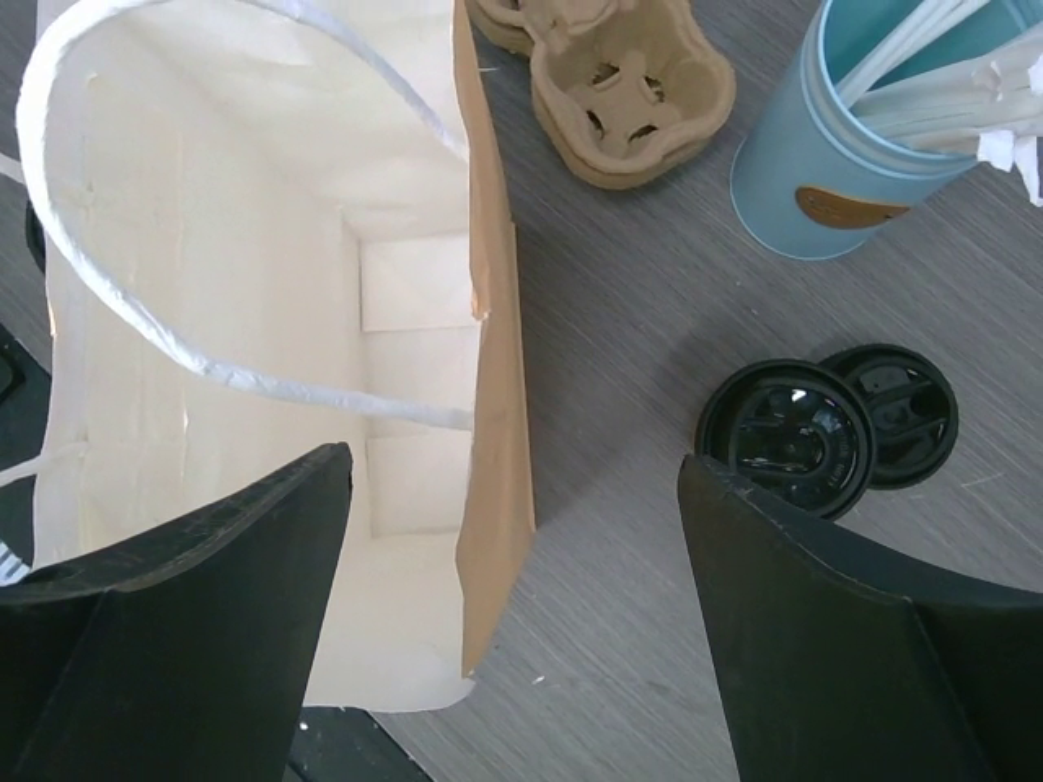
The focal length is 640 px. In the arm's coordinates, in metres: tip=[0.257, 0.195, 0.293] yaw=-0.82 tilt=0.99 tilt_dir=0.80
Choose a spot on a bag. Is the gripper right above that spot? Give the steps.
Bag: at (266, 178)
Spot straight below the gripper: (550, 466)
Gap right in the image ≈ -0.128 m
Gap up in the image ≈ 0.133 m
Image right, in the arm's axes = (cos(yaw), sin(yaw)) = (cos(-0.82), sin(-0.82)) = (0.682, -0.731)
Image up, in the arm's axes = (-sin(yaw), cos(yaw)) = (0.731, 0.682)
Move = gap right * image right + gap up * image up = -0.128 * (0.682, -0.731) + 0.133 * (0.731, 0.682) = (0.010, 0.184) m
New position = tip + move = (0.257, 0.195) + (0.010, 0.184) = (0.267, 0.379) m
Length of the move = sqrt(0.010^2 + 0.184^2) = 0.184 m
Lined up (within 0.02 m)? 0.184 >= 0.02, so no
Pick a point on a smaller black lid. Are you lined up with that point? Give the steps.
Smaller black lid: at (906, 395)
Spot straight below the gripper: (550, 466)
Gap right in the image ≈ 0.211 m
Gap up in the image ≈ 0.043 m
Image right, in the arm's axes = (cos(yaw), sin(yaw)) = (cos(-0.82), sin(-0.82)) = (0.682, -0.731)
Image up, in the arm's axes = (-sin(yaw), cos(yaw)) = (0.731, 0.682)
Move = gap right * image right + gap up * image up = 0.211 * (0.682, -0.731) + 0.043 * (0.731, 0.682) = (0.175, -0.125) m
New position = tip + move = (0.257, 0.195) + (0.175, -0.125) = (0.432, 0.070) m
Length of the move = sqrt(0.175^2 + (-0.125)^2) = 0.215 m
Lined up (within 0.02 m)? 0.215 >= 0.02, so no
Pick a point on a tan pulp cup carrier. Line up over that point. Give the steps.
Tan pulp cup carrier: at (631, 85)
Spot straight below the gripper: (550, 466)
Gap right in the image ≈ 0.052 m
Gap up in the image ≈ 0.244 m
Image right, in the arm's axes = (cos(yaw), sin(yaw)) = (cos(-0.82), sin(-0.82)) = (0.682, -0.731)
Image up, in the arm's axes = (-sin(yaw), cos(yaw)) = (0.731, 0.682)
Move = gap right * image right + gap up * image up = 0.052 * (0.682, -0.731) + 0.244 * (0.731, 0.682) = (0.214, 0.128) m
New position = tip + move = (0.257, 0.195) + (0.214, 0.128) = (0.471, 0.323) m
Length of the move = sqrt(0.214^2 + 0.128^2) = 0.249 m
Lined up to begin with (within 0.02 m)? 0.249 >= 0.02, so no
